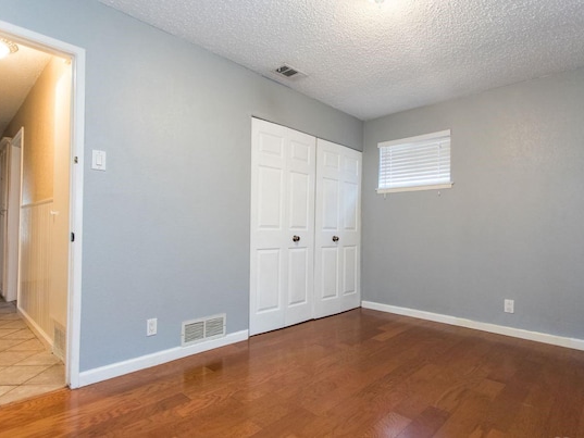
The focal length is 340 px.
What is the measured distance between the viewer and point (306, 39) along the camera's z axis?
2.55m

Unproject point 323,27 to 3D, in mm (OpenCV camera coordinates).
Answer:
(226, -1338, 2384)

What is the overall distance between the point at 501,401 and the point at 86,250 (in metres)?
2.61

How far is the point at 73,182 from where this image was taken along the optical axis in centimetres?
217

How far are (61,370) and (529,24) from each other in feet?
12.8

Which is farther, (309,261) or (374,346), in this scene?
(309,261)

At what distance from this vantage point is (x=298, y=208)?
357 centimetres

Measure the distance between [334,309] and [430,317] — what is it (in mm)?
1056

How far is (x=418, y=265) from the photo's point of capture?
3747 millimetres

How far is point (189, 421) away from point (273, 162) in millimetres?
2235

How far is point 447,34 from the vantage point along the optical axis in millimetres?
2375

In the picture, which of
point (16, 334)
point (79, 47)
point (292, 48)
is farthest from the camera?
point (16, 334)

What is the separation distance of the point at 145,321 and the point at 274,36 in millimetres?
2234

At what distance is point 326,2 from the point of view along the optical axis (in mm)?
2122

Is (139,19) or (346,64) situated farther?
(346,64)

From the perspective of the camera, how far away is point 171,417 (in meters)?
1.79

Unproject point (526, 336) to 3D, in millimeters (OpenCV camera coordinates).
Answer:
(2135, 1065, 2972)

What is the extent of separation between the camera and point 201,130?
2.75m

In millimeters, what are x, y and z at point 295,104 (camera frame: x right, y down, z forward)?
(43, -1170, 3513)

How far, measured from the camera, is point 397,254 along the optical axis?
3.94 metres

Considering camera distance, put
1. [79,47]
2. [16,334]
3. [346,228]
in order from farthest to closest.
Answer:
[346,228]
[16,334]
[79,47]

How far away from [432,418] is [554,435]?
549mm

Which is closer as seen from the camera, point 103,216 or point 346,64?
point 103,216
